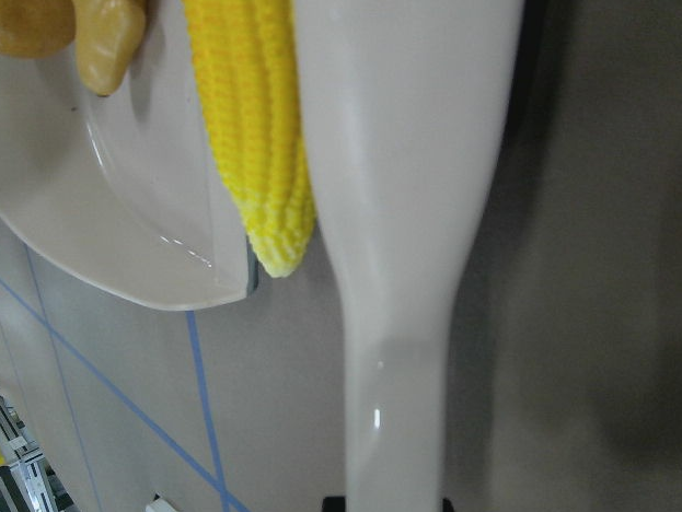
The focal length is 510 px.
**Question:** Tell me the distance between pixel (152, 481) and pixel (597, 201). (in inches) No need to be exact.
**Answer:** 19

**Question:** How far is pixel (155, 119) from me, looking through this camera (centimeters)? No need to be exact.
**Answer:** 25

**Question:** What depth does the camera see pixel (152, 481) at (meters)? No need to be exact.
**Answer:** 0.47

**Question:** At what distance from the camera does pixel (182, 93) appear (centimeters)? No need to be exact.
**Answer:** 22

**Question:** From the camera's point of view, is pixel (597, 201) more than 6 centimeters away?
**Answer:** Yes.

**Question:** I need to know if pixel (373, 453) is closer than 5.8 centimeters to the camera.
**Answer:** No.

